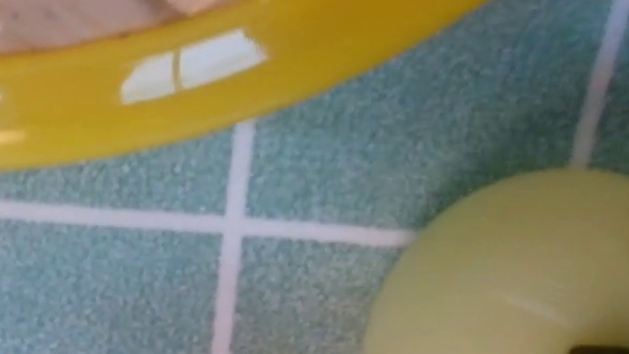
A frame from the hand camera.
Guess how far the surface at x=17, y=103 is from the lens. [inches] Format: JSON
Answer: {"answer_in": 4.1}
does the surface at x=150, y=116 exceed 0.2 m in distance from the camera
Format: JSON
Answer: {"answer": false}
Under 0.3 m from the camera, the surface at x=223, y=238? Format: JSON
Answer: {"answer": true}
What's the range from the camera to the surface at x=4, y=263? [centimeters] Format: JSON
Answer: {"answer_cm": 13.2}
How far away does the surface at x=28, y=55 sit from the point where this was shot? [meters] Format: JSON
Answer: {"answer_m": 0.101}
